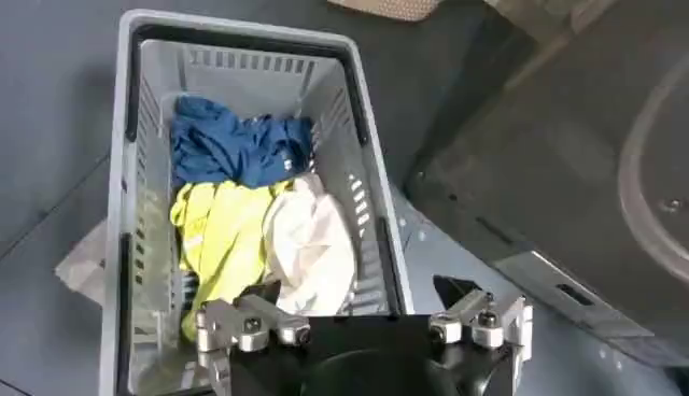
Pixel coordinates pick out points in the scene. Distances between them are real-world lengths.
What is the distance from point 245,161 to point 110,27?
1.285 feet

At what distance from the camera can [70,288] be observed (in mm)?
481

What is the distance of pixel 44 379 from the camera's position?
43.8 cm

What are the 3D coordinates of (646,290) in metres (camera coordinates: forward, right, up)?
(0.532, 0.454, -0.132)

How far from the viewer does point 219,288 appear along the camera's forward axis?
45.7cm

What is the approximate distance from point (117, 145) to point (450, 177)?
0.47 meters

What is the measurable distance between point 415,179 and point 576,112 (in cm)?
29.3

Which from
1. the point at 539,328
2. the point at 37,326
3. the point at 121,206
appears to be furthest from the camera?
the point at 539,328

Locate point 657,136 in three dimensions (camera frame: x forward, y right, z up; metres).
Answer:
(0.381, 0.336, 0.072)

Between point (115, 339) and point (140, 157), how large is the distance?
204mm

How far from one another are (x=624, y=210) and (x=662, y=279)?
140 millimetres

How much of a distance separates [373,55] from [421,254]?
0.46 metres

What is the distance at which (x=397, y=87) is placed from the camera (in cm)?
79.4

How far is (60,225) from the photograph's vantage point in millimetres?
504

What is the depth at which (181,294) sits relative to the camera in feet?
1.64

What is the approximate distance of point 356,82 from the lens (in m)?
0.45

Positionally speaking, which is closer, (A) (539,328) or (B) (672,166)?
(B) (672,166)

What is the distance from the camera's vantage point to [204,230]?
0.49m

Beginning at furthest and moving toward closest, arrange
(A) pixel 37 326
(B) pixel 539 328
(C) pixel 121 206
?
1. (B) pixel 539 328
2. (A) pixel 37 326
3. (C) pixel 121 206

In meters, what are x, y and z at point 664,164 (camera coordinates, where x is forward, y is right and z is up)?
(0.395, 0.358, 0.043)

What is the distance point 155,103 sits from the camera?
478 millimetres

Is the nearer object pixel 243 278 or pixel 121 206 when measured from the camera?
pixel 121 206
